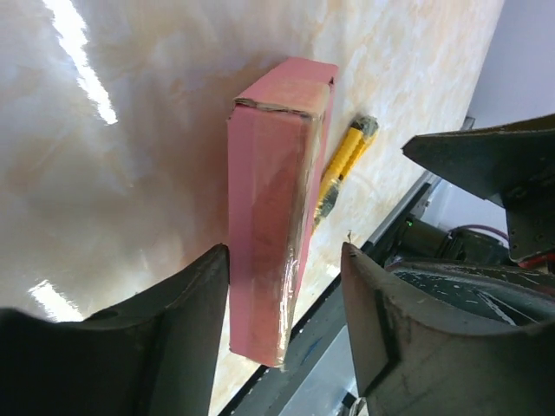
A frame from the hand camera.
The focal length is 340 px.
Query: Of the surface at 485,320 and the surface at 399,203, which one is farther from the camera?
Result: the surface at 399,203
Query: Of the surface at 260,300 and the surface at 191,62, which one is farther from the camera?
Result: the surface at 260,300
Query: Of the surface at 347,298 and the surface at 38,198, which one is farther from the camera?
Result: the surface at 347,298
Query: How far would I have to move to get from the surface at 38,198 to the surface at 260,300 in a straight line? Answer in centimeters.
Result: roughly 8.9 cm
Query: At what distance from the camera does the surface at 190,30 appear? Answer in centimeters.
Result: roughly 12.0 cm
